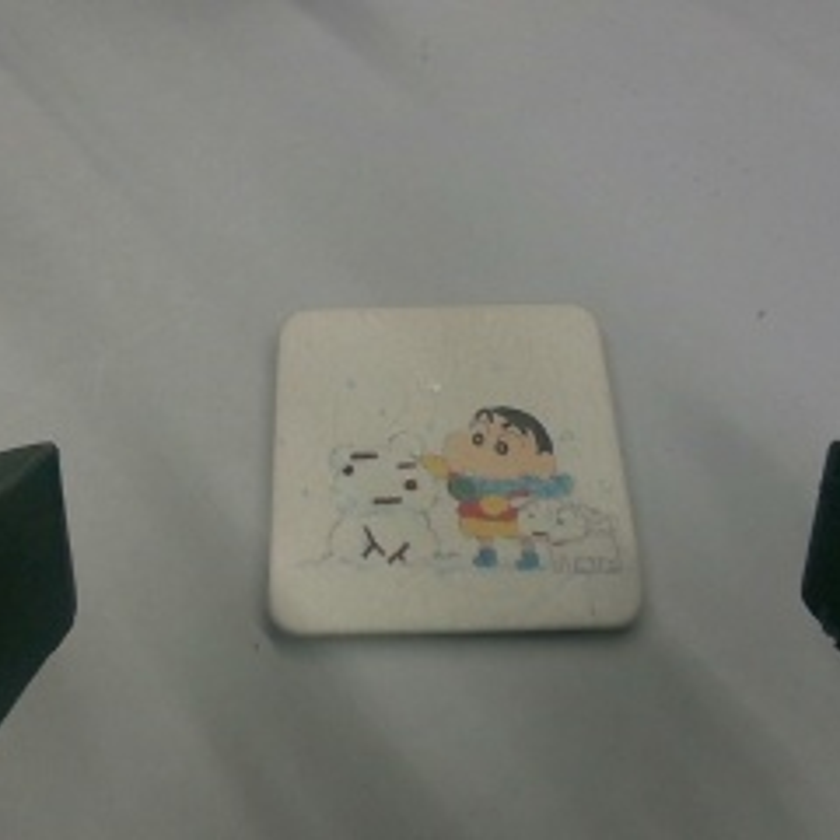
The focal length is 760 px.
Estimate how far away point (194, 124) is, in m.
0.165
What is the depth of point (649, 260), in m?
0.148
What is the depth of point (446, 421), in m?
0.129
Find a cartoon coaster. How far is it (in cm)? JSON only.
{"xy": [449, 495], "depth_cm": 12.4}
